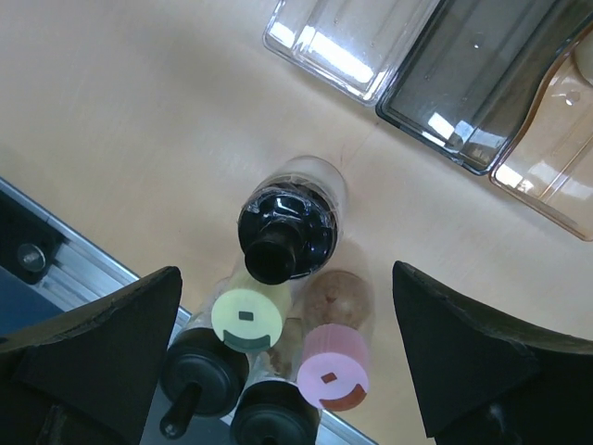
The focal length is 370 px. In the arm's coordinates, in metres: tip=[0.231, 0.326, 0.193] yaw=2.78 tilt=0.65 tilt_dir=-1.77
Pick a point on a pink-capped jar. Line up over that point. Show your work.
Pink-capped jar: pixel (338, 314)
Spot straight below the gripper: (296, 247)
Error right in the image ≈ 0.019 m
Error up in the image ≈ -0.105 m
Image right, in the arm's axes = (cos(yaw), sin(yaw)) = (cos(2.78), sin(2.78)) = (-0.935, 0.354)
Image up, in the arm's axes = (-sin(yaw), cos(yaw)) = (-0.354, -0.935)
Move = error right × image right + error up × image up = 0.019 × (-0.935, 0.354) + (-0.105) × (-0.354, -0.935) = (0.019, 0.105) m
Goal = tip + move = (0.231, 0.326) + (0.019, 0.105) = (0.250, 0.431) m
Length of the move = √(0.019² + 0.105²) = 0.107 m
Lined up to begin with (within 0.02 m)? 0.107 ≥ 0.02, so no
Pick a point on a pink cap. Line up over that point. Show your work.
Pink cap: pixel (332, 380)
Spot straight below the gripper: (296, 247)
Error right in the image ≈ 0.018 m
Error up in the image ≈ -0.098 m
Image right, in the arm's axes = (cos(yaw), sin(yaw)) = (cos(2.78), sin(2.78)) = (-0.935, 0.354)
Image up, in the arm's axes = (-sin(yaw), cos(yaw)) = (-0.354, -0.935)
Move = error right × image right + error up × image up = 0.018 × (-0.935, 0.354) + (-0.098) × (-0.354, -0.935) = (0.018, 0.098) m
Goal = tip + move = (0.231, 0.326) + (0.018, 0.098) = (0.249, 0.424) m
Length of the move = √(0.018² + 0.098²) = 0.100 m
Lined up to begin with (within 0.02 m)? 0.100 ≥ 0.02, so no
